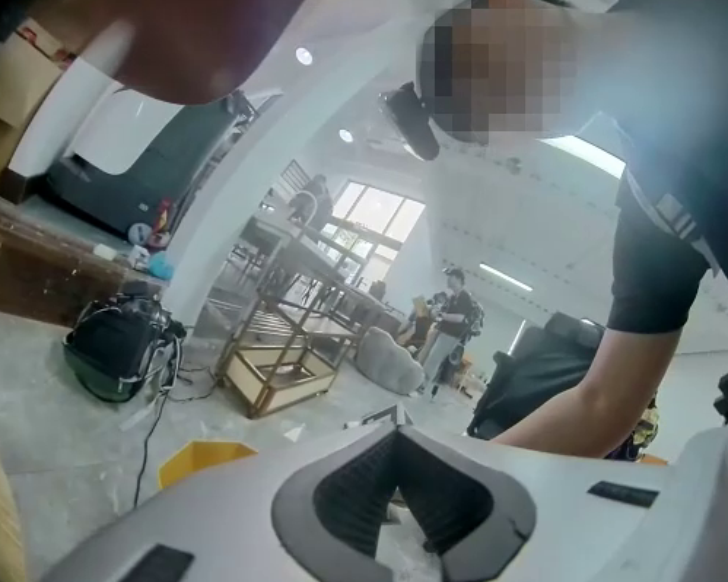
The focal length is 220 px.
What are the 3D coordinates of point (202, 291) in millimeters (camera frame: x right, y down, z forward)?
(-824, -13, 1024)

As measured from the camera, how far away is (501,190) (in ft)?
8.32

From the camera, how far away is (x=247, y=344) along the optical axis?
1014mm

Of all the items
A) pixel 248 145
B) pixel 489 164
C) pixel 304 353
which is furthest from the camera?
pixel 489 164

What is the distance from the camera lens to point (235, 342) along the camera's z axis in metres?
0.94

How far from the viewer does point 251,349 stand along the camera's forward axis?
1.04 metres

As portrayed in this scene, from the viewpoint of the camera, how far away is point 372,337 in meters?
2.10

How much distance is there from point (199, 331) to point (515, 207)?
371.4 centimetres

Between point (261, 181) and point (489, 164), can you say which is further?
point (489, 164)

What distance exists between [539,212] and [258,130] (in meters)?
3.25

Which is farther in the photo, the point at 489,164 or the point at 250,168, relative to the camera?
the point at 489,164

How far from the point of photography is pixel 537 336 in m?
0.86

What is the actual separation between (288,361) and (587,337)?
1.67 meters

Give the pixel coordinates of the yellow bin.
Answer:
(200, 458)

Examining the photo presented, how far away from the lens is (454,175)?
9.290ft

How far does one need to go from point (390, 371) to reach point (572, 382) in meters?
1.54

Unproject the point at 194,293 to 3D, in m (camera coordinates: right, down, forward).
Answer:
(-0.843, 0.000, 0.990)

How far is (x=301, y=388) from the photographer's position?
107.1 centimetres
